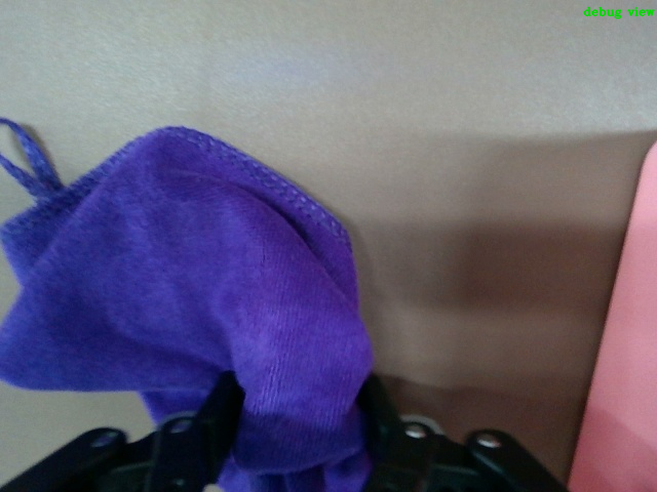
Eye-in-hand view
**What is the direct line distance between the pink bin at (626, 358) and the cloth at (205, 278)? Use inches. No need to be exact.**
5

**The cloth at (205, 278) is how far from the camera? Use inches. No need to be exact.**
5

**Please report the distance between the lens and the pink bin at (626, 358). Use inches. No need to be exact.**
5

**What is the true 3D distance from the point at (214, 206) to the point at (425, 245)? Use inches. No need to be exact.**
3

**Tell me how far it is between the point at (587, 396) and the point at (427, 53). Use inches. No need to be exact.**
5

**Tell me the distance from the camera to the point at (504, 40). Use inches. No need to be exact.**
5

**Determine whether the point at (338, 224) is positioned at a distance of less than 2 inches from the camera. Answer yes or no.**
no

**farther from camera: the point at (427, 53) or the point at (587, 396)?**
point at (587, 396)

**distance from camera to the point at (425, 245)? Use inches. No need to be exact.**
5

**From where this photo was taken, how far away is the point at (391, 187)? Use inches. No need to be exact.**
5

